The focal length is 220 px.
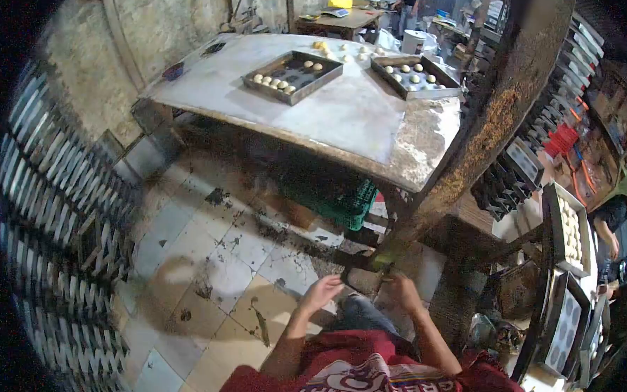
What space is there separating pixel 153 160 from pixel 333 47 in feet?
7.25

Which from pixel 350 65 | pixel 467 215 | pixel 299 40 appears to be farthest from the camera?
pixel 467 215

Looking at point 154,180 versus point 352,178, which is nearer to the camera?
point 352,178

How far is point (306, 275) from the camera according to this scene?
1.45 meters

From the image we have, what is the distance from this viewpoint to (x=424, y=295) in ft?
4.22

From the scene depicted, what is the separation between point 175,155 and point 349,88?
6.387 ft

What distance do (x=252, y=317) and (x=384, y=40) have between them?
392.5 centimetres

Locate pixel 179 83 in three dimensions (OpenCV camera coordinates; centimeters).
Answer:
(-103.9, -85.0, 125.7)

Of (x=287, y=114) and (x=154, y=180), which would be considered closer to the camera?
(x=287, y=114)

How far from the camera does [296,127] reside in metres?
0.88

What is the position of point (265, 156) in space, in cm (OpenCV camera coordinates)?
(-39.8, -32.6, 172.9)

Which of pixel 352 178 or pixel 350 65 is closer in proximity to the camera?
pixel 350 65

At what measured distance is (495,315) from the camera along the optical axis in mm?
770

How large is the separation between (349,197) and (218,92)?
1088mm

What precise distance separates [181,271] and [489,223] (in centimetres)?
270.5

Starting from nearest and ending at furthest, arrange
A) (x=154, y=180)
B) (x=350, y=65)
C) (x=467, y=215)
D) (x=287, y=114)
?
1. (x=287, y=114)
2. (x=350, y=65)
3. (x=467, y=215)
4. (x=154, y=180)

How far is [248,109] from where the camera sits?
0.98 metres

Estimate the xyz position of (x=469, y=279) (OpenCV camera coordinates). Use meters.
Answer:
(1.016, 0.557, 1.064)

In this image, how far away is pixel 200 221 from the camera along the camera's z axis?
1716 mm

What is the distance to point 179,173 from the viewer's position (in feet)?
6.66

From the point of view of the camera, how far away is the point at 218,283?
1418 mm

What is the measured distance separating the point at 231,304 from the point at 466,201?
6.772 ft

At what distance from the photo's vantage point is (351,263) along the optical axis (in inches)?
56.44
